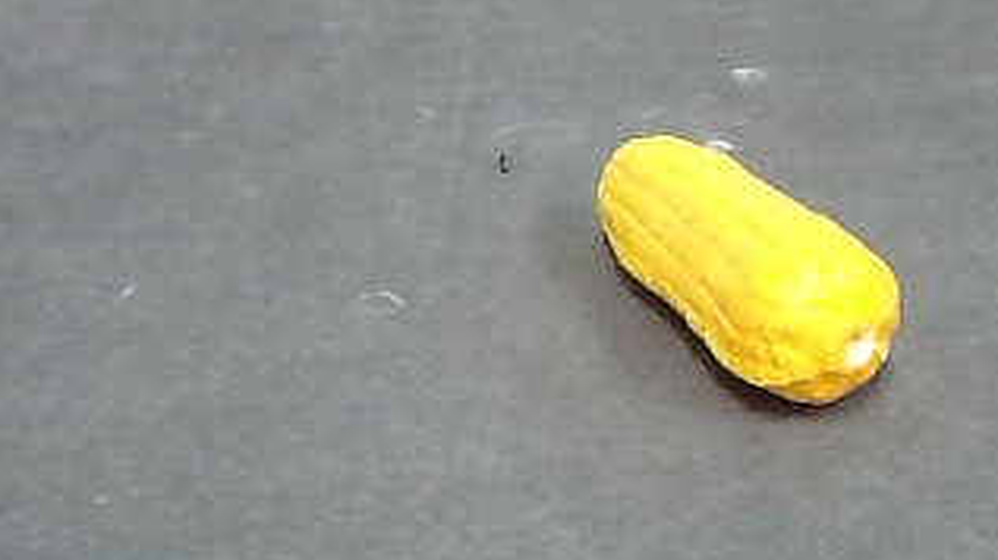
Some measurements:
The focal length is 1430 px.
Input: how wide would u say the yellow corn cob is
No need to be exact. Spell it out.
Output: Two inches
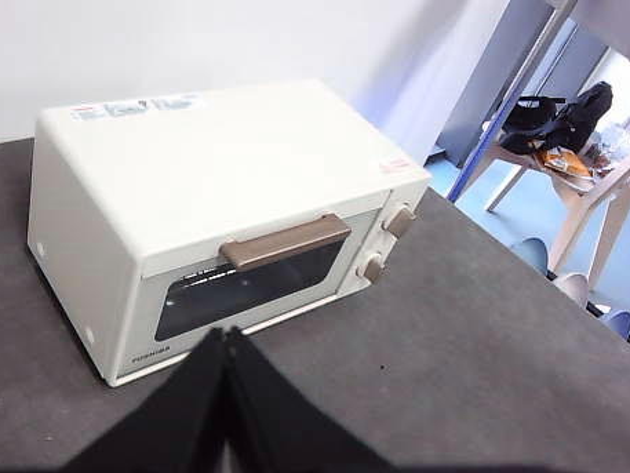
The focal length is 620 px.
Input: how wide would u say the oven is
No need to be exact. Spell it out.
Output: Eleven inches
